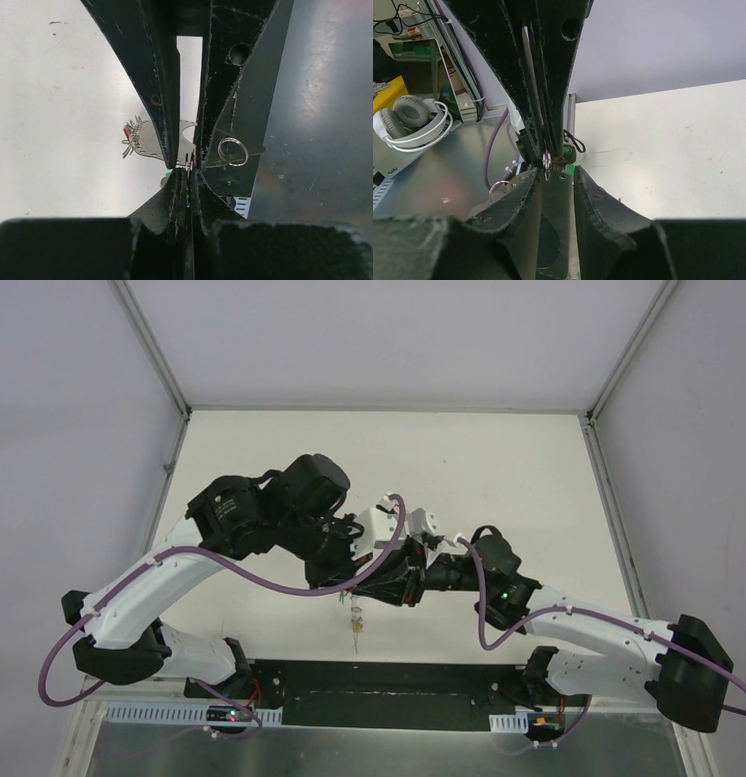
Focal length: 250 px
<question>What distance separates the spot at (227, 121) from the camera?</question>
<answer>Judging by eye, the spot at (227, 121) is 440 millimeters from the camera.</answer>
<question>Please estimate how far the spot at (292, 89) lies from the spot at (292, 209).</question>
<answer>The estimated distance from the spot at (292, 209) to the spot at (292, 89) is 235 millimeters.</answer>
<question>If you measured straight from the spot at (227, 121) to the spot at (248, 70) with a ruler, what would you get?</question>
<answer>The estimated distance from the spot at (248, 70) to the spot at (227, 121) is 91 millimeters.</answer>
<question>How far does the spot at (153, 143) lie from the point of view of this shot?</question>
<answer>The spot at (153, 143) has a depth from the camera of 434 millimeters.</answer>
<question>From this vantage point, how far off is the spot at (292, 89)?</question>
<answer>From the viewpoint of this photo, the spot at (292, 89) is 440 millimeters away.</answer>
